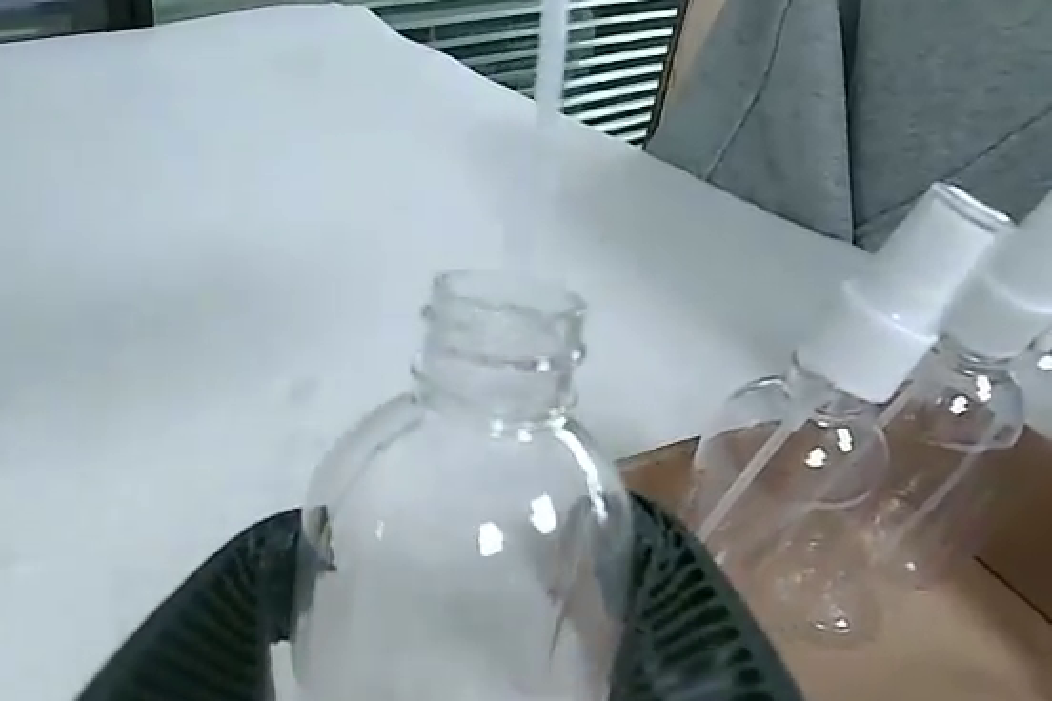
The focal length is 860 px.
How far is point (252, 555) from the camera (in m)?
0.120
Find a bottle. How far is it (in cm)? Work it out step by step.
Position in the image: (462, 599)
Endpoints: (298, 566), (627, 566)
Apparent size = 627 - 298 = 329 px
Actual size: about 4.5 cm
Depth = focal length * actual size / apparent size = 860 * 4.5 / 329 = 11.8 cm
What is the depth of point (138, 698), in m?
0.091
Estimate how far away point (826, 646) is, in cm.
27.6
